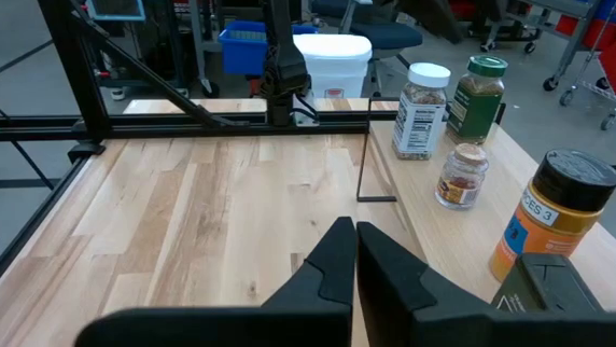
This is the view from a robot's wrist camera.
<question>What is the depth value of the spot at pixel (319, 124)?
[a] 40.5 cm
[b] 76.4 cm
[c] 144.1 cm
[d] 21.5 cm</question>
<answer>b</answer>
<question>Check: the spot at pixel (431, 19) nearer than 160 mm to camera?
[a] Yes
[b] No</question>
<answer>b</answer>
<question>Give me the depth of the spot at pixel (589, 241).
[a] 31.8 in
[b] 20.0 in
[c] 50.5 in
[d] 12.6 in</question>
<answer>d</answer>
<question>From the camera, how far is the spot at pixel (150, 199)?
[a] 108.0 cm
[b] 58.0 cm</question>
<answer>b</answer>
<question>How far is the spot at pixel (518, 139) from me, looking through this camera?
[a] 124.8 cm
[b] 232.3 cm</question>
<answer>b</answer>
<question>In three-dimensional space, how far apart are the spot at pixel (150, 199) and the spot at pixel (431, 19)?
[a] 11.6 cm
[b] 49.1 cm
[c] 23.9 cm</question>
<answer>b</answer>
